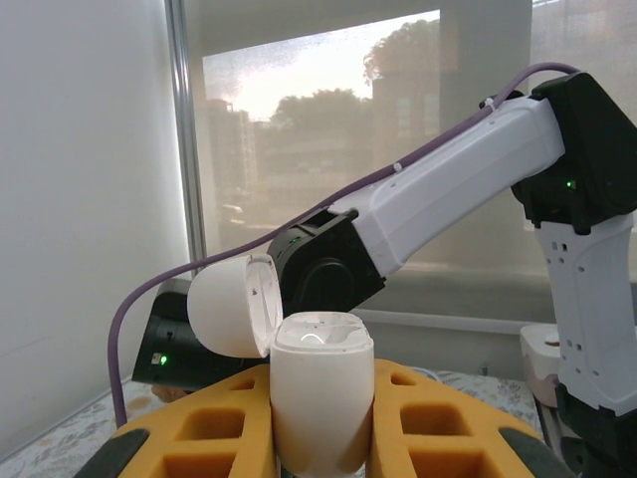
the spot at (612, 59) depth ... 65.7 centimeters
range the tree at (399, 60) to the spot at (612, 59) ... 35.8 centimeters
the spot at (285, 310)-to-tree at (399, 60) depth gap ... 52.2 centimeters
viewer distance to the spot at (449, 193) ... 28.1 centimeters
measured distance the spot at (378, 118) to the spot at (285, 310) ... 64.7 centimeters
estimated depth of the spot at (378, 118) ... 80.3 centimeters
depth of the spot at (71, 417) ... 64.3 centimeters
